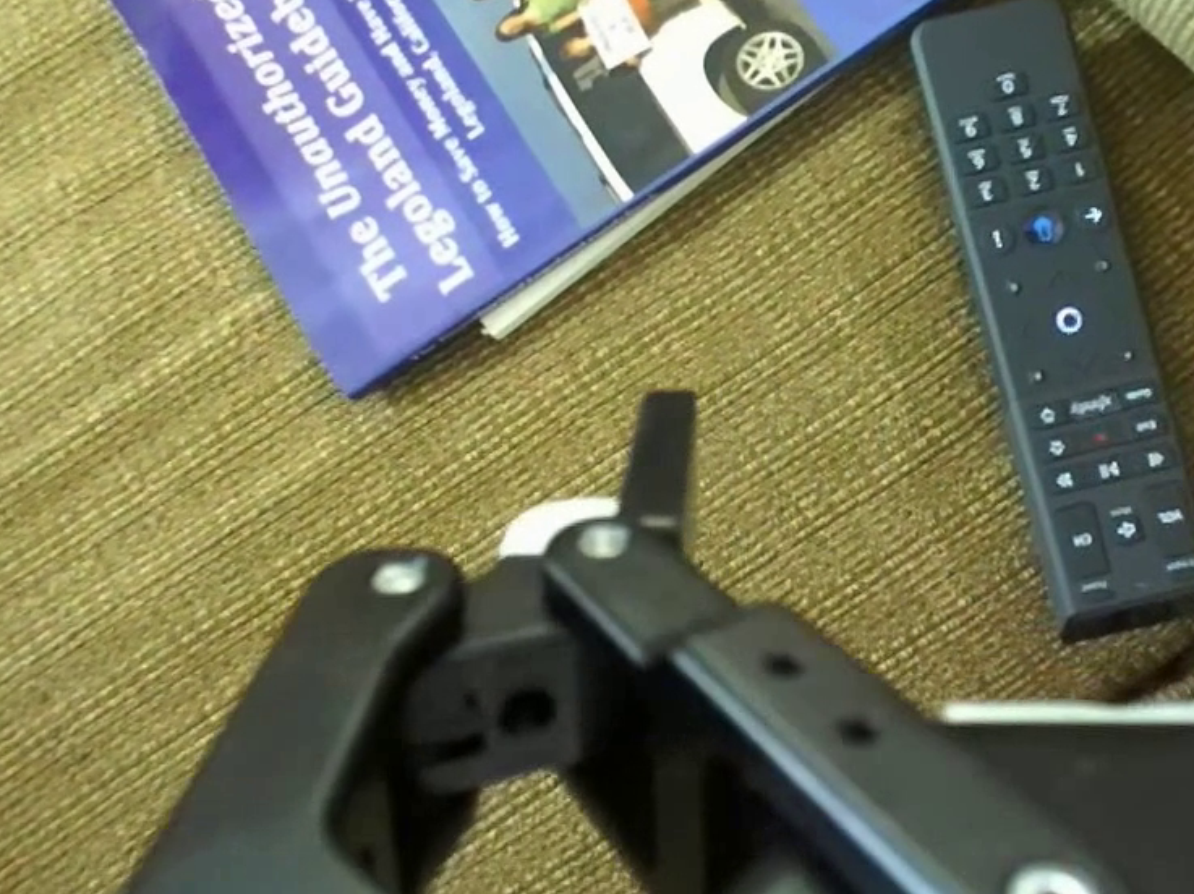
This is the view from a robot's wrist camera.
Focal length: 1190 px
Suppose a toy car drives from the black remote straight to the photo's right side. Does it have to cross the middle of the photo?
no

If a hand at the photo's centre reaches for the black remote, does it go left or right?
right

